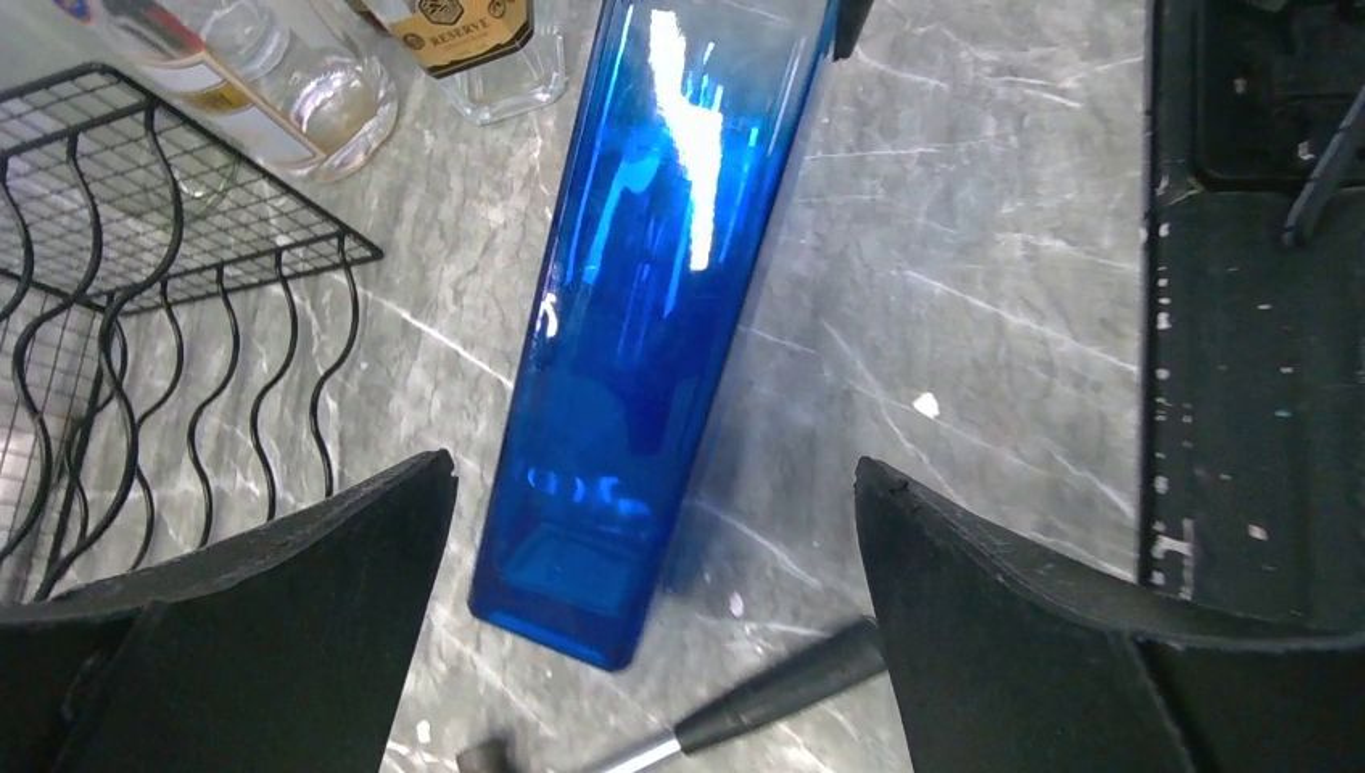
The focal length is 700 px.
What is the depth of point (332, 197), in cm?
40.3
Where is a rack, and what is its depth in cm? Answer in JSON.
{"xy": [153, 226], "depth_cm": 43.3}
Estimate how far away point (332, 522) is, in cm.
10.1
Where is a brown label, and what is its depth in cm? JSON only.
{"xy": [457, 33], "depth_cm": 32.5}
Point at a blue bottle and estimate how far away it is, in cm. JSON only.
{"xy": [704, 68], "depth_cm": 17.8}
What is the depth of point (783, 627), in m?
0.26
